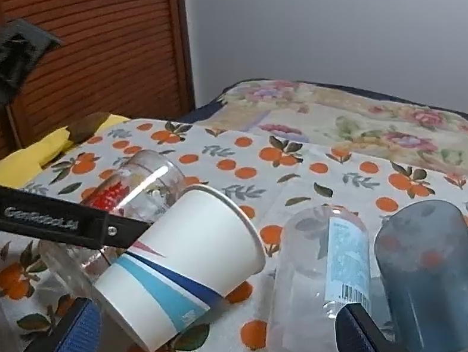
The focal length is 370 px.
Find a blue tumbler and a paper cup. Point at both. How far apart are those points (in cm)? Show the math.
Blue tumbler: at (441, 290), depth ≈ 15.5 cm
Paper cup: at (202, 247), depth ≈ 19.3 cm
Difference across the image ≈ 12.1 cm
Depth difference = 19.3 - 15.5 = 3.8 cm
Straight-line distance = √(difference across the image² + depth difference²) = √(12.1² + 3.8²) = 12.7 cm
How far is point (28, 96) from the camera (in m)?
0.74
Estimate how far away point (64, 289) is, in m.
0.25
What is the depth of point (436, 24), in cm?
156.5
